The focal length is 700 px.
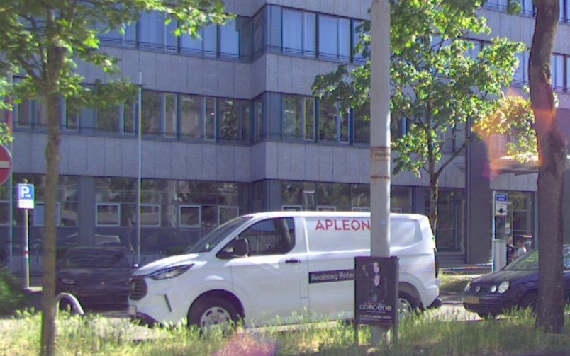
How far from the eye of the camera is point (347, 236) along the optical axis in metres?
11.3

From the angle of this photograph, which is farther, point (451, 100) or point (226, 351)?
point (451, 100)

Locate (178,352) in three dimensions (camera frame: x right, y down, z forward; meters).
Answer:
(-1.27, 2.06, 8.78)

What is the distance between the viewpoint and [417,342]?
9.14 meters

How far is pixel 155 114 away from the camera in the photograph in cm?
3836

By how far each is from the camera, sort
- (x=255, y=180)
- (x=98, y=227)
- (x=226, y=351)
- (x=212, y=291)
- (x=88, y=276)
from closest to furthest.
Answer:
1. (x=226, y=351)
2. (x=212, y=291)
3. (x=88, y=276)
4. (x=98, y=227)
5. (x=255, y=180)

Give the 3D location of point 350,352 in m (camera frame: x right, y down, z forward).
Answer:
(0.81, 2.08, 8.53)

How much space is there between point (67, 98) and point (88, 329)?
2827 mm

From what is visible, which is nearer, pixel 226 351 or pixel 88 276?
pixel 226 351

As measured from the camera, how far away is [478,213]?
31355 mm

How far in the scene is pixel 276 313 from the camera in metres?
10.4

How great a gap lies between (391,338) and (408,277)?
281 centimetres

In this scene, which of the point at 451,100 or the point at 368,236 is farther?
the point at 451,100

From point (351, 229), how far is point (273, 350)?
338 cm

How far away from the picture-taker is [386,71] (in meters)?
9.65

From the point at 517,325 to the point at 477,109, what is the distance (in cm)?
1214

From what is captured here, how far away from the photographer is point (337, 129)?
33.2m

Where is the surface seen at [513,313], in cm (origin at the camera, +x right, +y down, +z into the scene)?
(374, 213, 1095)

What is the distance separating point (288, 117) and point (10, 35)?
79.1 ft

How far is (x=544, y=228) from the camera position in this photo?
10.1 m

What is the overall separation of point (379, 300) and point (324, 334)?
992 millimetres

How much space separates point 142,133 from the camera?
32281 mm

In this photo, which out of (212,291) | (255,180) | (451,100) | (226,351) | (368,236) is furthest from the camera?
(255,180)
